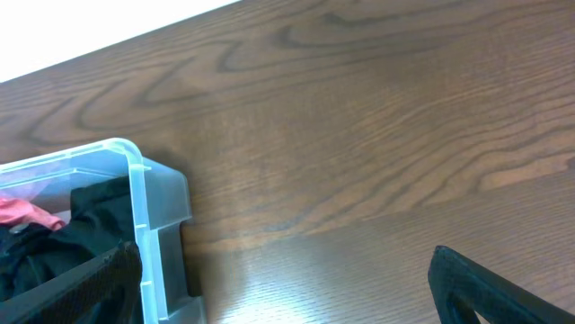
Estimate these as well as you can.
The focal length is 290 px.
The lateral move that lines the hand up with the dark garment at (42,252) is 31.6 cm to the left.
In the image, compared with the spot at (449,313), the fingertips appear higher.
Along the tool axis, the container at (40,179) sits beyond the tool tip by 20.2 cm.
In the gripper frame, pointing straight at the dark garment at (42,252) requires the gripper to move down.
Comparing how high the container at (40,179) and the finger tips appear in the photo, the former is higher.
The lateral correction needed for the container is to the left.
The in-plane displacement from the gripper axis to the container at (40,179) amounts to 26.6 cm to the left and 7.7 cm down.
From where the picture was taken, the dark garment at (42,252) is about 37.4 cm away.
